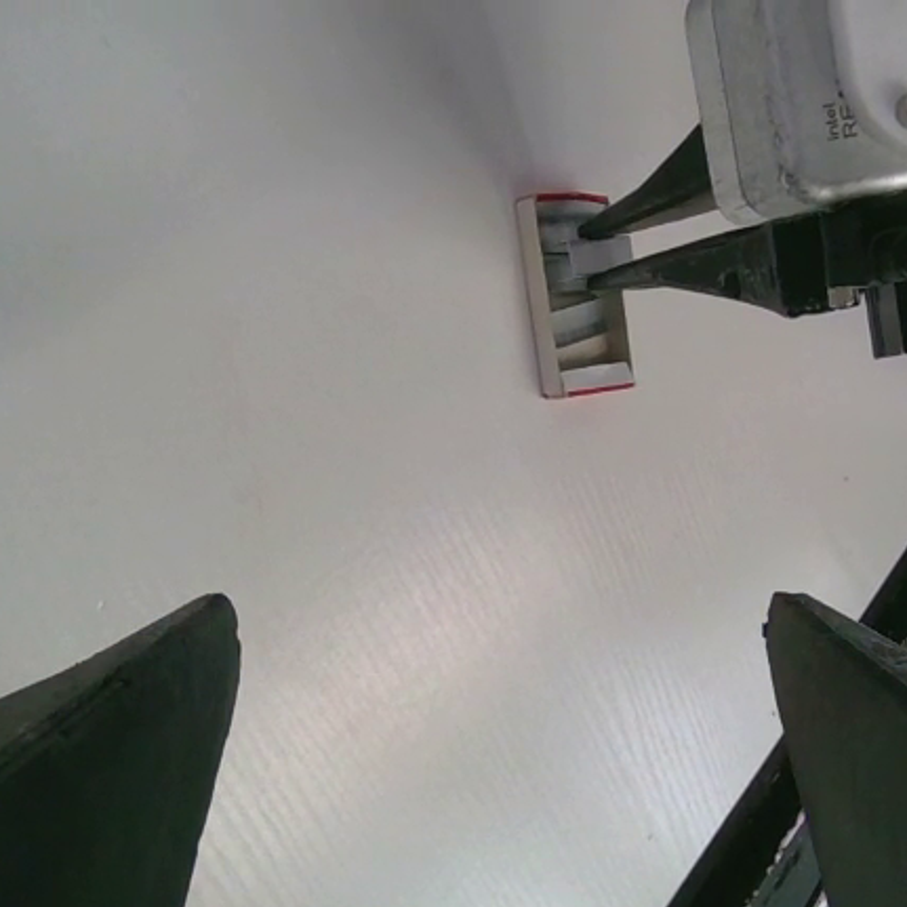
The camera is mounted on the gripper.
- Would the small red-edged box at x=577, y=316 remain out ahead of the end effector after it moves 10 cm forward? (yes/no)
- yes
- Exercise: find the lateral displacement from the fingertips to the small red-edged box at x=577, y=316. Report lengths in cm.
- 2.5 cm right or so.
